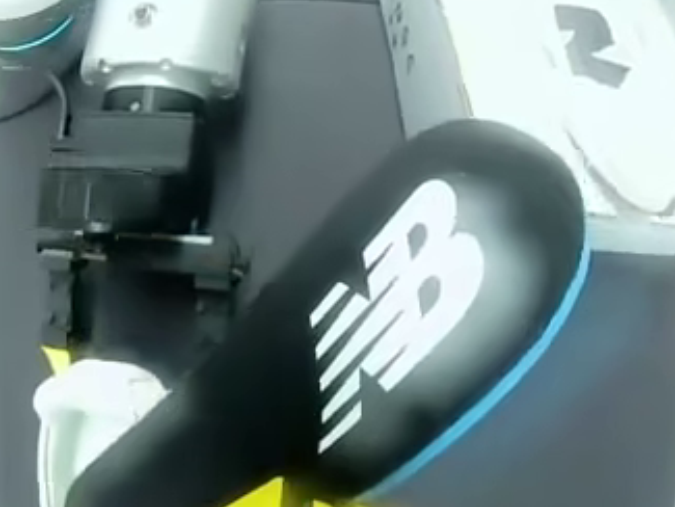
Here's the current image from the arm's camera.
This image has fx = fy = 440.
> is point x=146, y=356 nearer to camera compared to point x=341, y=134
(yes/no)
Yes.
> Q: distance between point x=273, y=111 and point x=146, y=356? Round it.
20 centimetres.
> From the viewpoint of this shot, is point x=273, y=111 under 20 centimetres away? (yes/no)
No.
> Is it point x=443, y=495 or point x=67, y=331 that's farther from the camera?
Point x=443, y=495.
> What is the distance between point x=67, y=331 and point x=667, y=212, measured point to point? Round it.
48 centimetres.
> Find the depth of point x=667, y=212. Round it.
31 centimetres.
